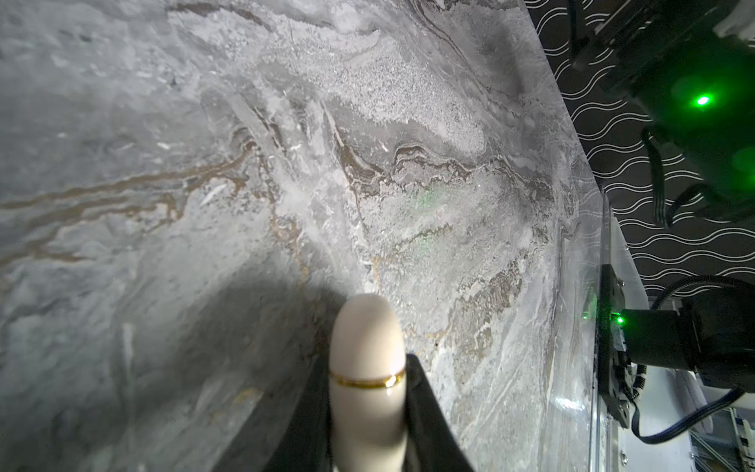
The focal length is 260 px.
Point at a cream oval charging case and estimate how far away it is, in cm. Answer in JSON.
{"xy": [368, 356], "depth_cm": 6.7}
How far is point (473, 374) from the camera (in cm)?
16.6
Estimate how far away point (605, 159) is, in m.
0.51
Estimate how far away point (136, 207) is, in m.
0.08
